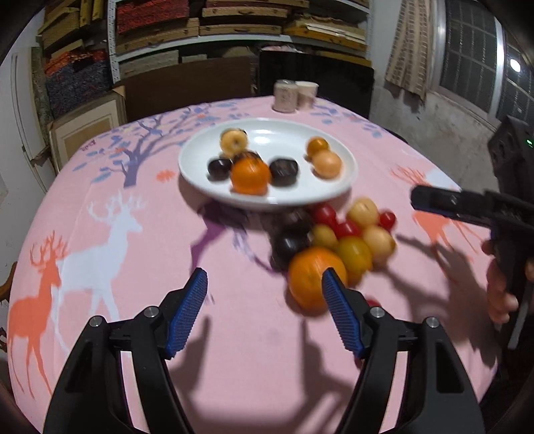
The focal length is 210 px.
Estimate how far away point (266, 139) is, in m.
0.357
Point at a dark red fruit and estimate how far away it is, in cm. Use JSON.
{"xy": [323, 214], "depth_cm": 20.7}
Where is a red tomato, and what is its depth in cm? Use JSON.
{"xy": [347, 228], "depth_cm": 19.1}
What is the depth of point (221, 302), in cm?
16.2
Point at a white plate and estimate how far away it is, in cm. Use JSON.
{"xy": [275, 139], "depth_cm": 35.8}
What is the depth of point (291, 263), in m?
0.174
